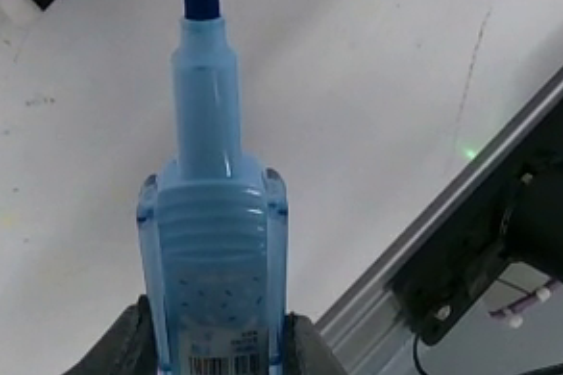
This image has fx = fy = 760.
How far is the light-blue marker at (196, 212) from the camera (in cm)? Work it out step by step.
Real span ~ 2.7 cm
Opposite edges: (137, 212), (287, 212)
Apparent span = 287 - 137 = 150 px
Depth = focal length * real span / apparent span = 760 * 2.7 / 150 = 13.7 cm
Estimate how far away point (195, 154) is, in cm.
12.7
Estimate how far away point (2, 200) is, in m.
0.26
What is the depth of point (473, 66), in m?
0.38
